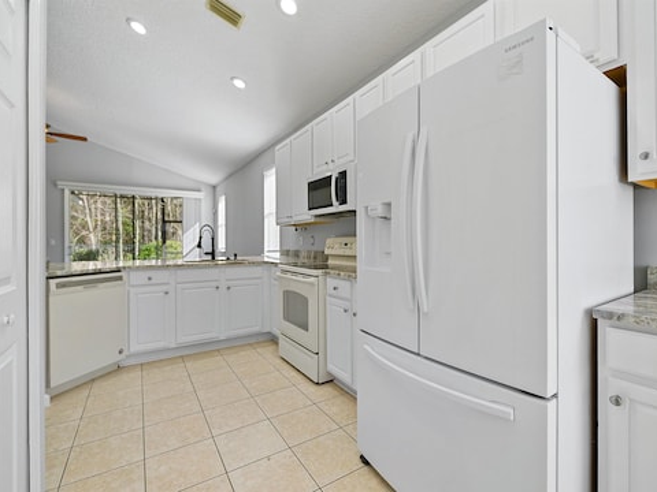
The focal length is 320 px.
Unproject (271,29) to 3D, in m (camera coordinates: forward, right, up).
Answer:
(2.56, -0.43, 1.69)

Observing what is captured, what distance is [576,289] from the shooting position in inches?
39.3

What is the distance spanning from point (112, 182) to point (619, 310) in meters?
8.76

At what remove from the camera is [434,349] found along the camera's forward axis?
4.01 feet

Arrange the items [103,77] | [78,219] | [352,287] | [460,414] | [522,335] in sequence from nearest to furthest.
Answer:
[522,335], [460,414], [352,287], [103,77], [78,219]

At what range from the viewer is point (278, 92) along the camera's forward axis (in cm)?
352

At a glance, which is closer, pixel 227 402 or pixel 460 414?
pixel 460 414

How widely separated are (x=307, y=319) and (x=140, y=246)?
6.66 metres

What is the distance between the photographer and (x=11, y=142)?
1170mm

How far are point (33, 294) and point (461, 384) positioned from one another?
1661 mm

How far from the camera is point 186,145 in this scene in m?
6.03

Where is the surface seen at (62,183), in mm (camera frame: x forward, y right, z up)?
(6933, -5377, 1264)

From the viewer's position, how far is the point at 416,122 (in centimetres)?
131

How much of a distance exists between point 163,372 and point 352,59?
3237mm

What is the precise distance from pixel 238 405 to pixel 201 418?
260 millimetres

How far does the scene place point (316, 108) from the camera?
3791 millimetres

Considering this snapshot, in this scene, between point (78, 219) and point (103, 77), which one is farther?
point (78, 219)

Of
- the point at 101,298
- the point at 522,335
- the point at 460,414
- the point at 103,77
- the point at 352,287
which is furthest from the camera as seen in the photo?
the point at 103,77

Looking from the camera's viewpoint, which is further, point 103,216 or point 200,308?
point 103,216

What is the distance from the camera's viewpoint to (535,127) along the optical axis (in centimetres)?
92

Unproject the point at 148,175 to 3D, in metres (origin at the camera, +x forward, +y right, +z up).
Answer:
(7.89, -4.19, 1.65)

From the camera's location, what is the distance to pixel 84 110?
540cm

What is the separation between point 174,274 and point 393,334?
262cm
